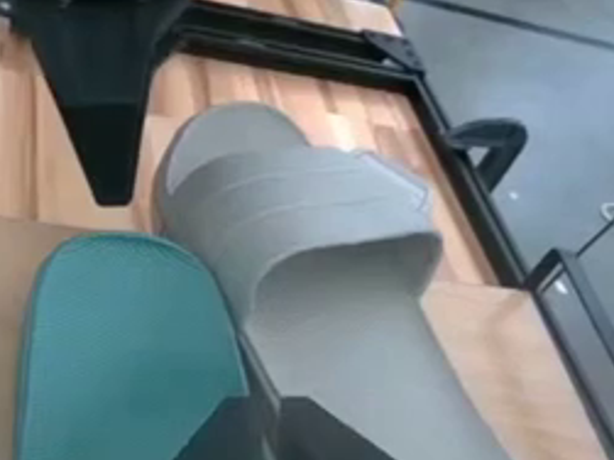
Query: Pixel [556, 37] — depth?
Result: 355.1 cm
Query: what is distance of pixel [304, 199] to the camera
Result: 32.4 cm
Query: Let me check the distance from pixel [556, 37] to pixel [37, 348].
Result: 359.3 cm
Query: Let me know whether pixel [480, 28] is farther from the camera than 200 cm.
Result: yes
